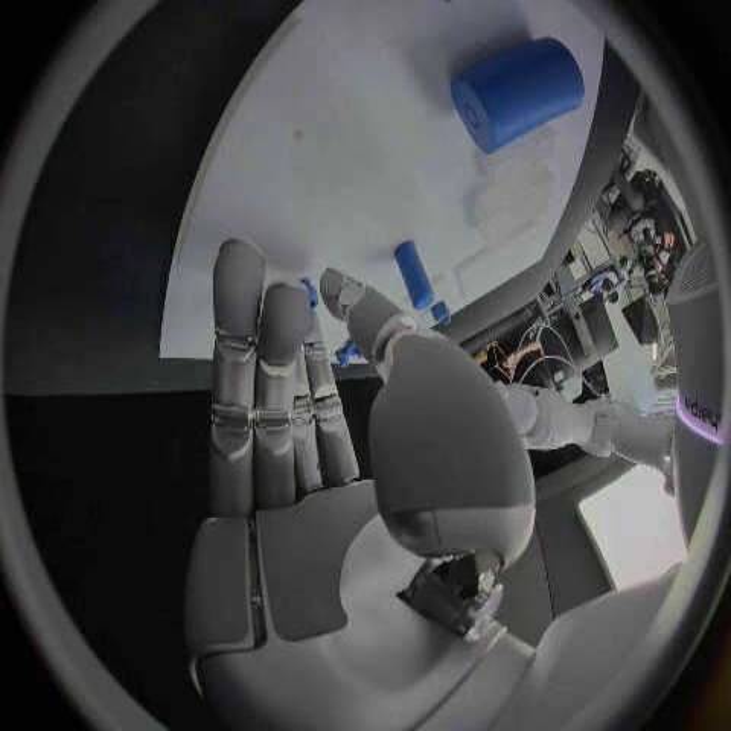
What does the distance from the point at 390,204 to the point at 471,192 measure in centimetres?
6.6

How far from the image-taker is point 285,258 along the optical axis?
0.390 ft

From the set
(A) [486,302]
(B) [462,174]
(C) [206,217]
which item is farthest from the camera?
(A) [486,302]

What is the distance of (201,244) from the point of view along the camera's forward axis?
0.082 m

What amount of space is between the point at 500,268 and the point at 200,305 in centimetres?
35.3

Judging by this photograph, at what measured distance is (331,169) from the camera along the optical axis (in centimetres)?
8.2

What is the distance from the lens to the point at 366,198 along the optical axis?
4.07 inches

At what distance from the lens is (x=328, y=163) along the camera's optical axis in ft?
0.258

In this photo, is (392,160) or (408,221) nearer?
(392,160)

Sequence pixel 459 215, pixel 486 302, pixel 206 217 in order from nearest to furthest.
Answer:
pixel 206 217 < pixel 459 215 < pixel 486 302

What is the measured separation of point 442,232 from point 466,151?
0.063 metres

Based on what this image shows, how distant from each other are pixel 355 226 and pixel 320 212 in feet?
0.086

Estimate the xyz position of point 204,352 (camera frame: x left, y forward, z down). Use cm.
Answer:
(15.5, 16.8, -0.8)

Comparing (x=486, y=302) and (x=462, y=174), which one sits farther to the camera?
(x=486, y=302)

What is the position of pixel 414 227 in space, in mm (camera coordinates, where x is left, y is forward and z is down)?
(-39, 137, -80)

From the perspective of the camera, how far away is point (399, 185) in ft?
0.332

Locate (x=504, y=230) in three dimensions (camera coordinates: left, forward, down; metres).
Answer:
(-0.151, 0.170, -0.112)

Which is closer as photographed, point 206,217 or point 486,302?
point 206,217

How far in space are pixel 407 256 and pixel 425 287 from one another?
0.90 inches

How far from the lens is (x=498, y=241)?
18.5cm

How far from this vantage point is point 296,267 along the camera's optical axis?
129 millimetres

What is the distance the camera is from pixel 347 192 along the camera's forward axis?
9.6cm
